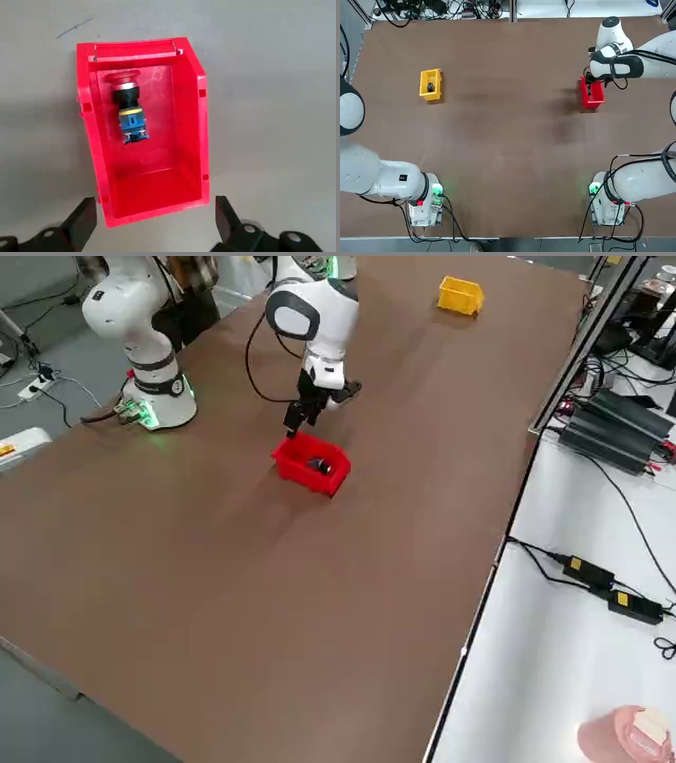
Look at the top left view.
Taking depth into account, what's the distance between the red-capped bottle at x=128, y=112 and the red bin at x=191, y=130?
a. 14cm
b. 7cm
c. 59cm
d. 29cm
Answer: b.
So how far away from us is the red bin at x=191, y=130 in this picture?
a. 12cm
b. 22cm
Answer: b.
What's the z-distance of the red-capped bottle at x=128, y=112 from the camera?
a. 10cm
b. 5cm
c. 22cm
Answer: c.
